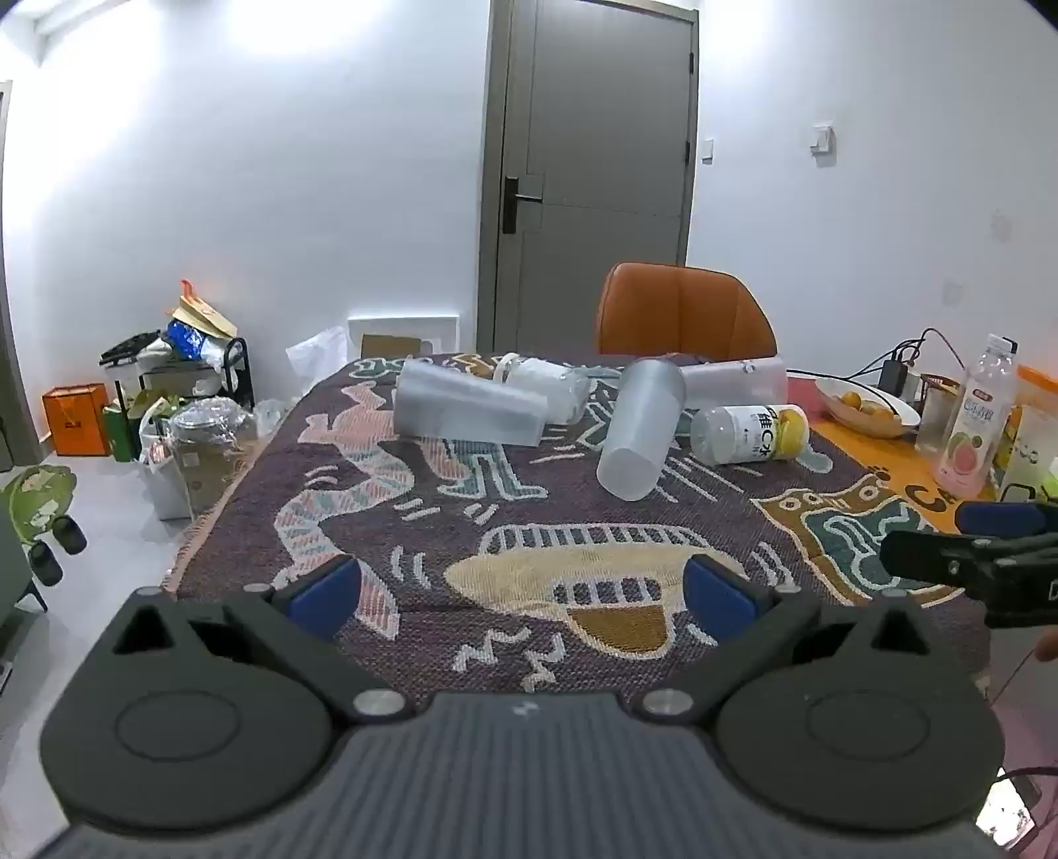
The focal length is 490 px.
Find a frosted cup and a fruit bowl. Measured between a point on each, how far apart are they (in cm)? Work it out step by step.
Frosted cup: pixel (648, 407), depth ≈ 47.2 cm
Fruit bowl: pixel (883, 425), depth ≈ 59.8 cm
Offset in the image plane ≈ 42.0 cm
Depth offset = 59.8 − 47.2 = 12.6 cm
Straight-line distance = √(offset in the image plane² + depth offset²) = √(42.0² + 12.6²) = 43.8 cm
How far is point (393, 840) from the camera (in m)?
0.04
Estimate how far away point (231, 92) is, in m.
1.34
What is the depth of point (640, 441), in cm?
42.4
